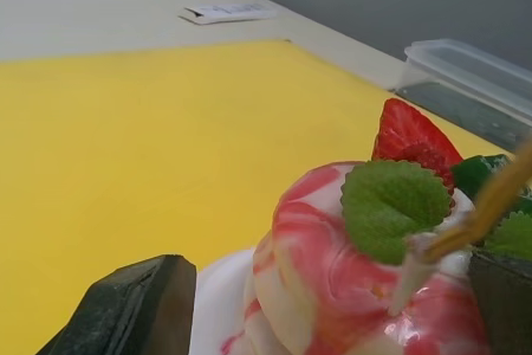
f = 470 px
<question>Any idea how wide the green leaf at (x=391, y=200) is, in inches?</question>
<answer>0.9 inches</answer>
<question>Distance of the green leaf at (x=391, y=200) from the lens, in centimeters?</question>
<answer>10.4 centimeters</answer>
